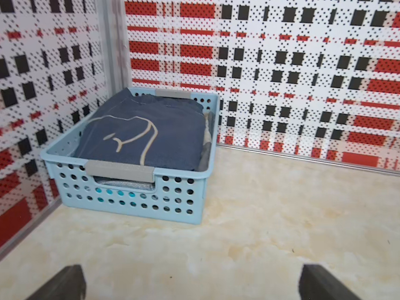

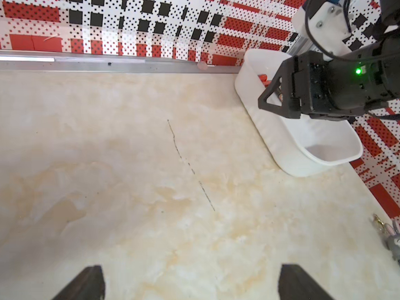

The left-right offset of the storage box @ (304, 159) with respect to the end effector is 17.8 cm to the right.
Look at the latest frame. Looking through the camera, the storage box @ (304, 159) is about 36.6 cm away.
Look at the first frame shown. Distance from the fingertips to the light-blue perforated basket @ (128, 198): 22.0 cm.
